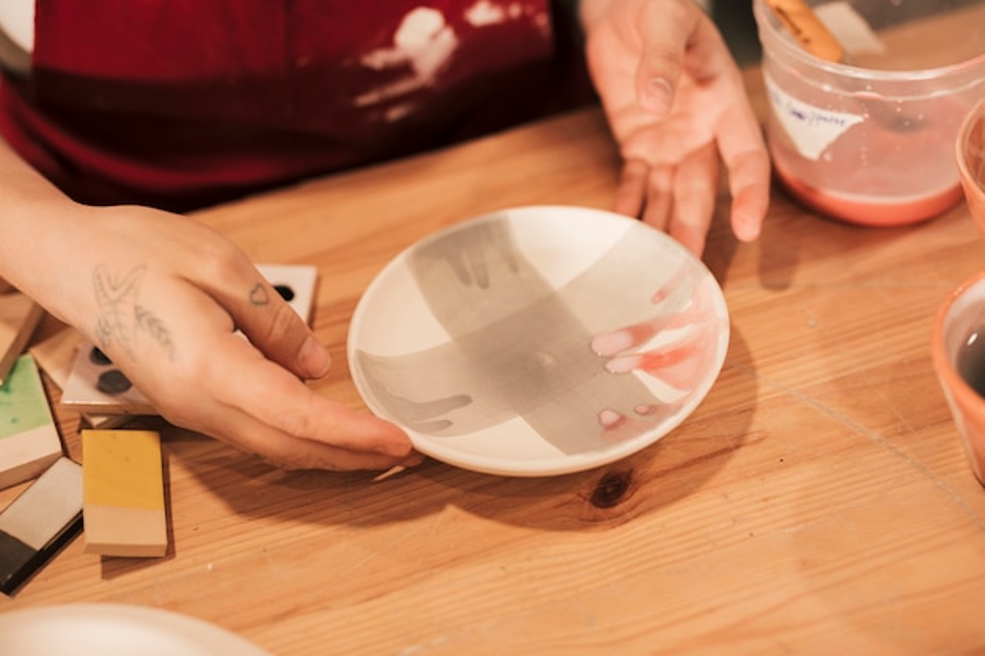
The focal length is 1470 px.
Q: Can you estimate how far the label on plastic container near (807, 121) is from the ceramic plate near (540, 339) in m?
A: distance from the ceramic plate near (540, 339) to the label on plastic container near (807, 121) is roughly 0.163 metres
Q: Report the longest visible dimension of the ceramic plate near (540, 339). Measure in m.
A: The estimate for the length of the ceramic plate near (540, 339) is 0.174 metres.
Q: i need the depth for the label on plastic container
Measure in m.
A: In camera coordinates, the label on plastic container has a depth of 0.691 metres.
